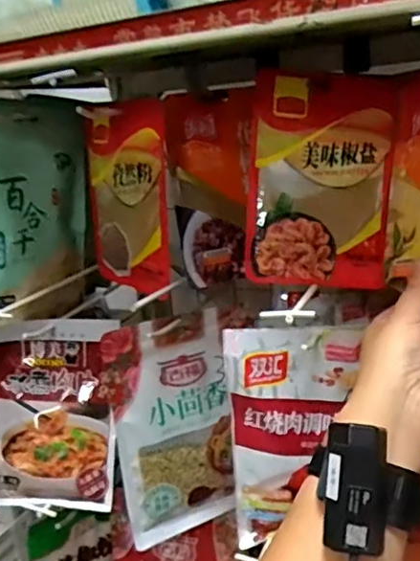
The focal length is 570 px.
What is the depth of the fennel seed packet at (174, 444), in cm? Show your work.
Endpoints: (160, 320), (184, 532)
Actual span ≈ 21.3 cm
Span in pixels = sqrt((184 - 160)^2 + (532 - 320)^2) = 213 px
Distance = focal length * actual span / span in pixels = 570 * 21.3 / 213 = 57.0 cm
